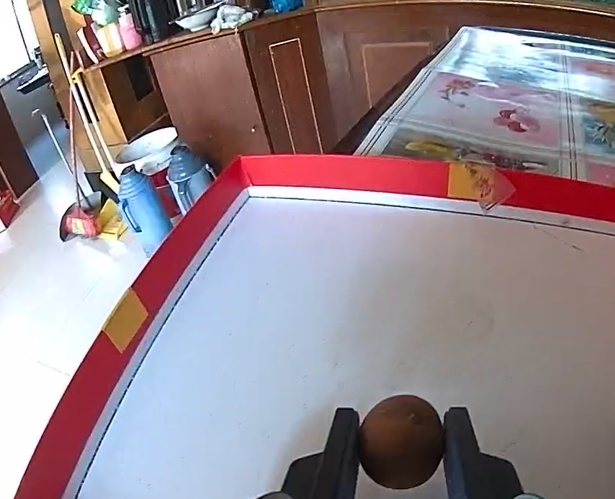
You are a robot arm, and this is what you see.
Q1. What's the range from the camera to point (x=230, y=84)?
A1. 54.8 in.

Q2. Point (x=229, y=426) is how far from the camera?
A2. 6.1 in.

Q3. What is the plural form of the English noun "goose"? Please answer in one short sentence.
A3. The plural form of "goose" is "geese".

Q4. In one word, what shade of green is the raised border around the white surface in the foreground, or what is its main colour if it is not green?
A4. Red

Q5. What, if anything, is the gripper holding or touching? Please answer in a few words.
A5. A round brown object

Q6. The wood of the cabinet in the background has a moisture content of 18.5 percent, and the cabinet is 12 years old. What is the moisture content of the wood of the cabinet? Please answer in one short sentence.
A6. The moisture content of the cabinet's wood is 18.5 percent.

Q7. For this image, determine the depth of point (x=418, y=362).
A7. 6.4 in.

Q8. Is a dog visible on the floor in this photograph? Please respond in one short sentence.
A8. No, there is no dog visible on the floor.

Q9. Give the depth of the round brown fruit near (x=401, y=441) relative to the camera.
A9. 3.9 in.

